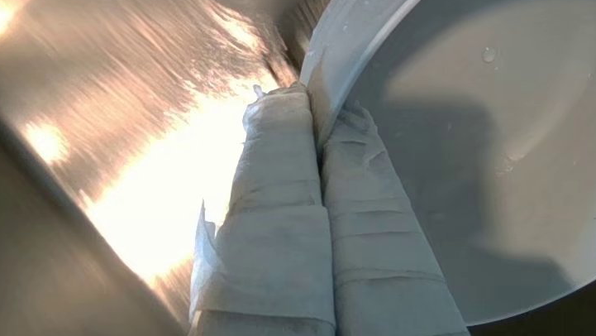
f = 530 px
Input: For the log: distance between the point at (148, 220) and the point at (107, 195), in cm? Return JSON.
Output: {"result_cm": 4.1}
Input: What's the camera's distance to the point at (165, 87), in cm? Return JSON.
Output: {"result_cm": 46.6}
Input: So how far away from us is the point at (54, 167) in this picture, in cm? Return JSON.
Output: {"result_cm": 45.0}
Input: How far is the point at (4, 156) from me, looking through this camera, in cm? Return JSON.
Output: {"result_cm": 43.1}
Input: Please report the distance between the lens and the point at (107, 195). Measure in cm. Return JSON.
Output: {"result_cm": 45.4}
Input: How far does the point at (33, 172) lie from the point of view of this shot, in cm? Return JSON.
Output: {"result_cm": 44.7}
Input: Is the point at (148, 220) out past 20 cm from the camera? Return JSON.
Output: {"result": true}
